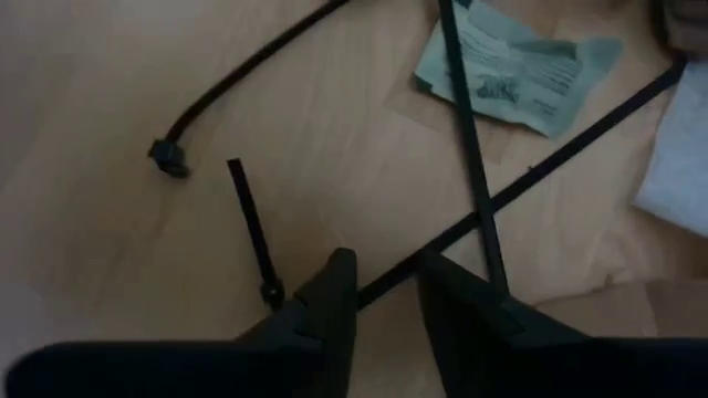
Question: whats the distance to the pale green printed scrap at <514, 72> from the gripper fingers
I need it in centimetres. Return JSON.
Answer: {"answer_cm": 7.2}

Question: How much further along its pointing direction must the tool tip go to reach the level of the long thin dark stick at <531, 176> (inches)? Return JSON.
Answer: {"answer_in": 0.4}

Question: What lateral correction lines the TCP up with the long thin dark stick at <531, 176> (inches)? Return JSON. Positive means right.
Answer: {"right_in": 1.7}

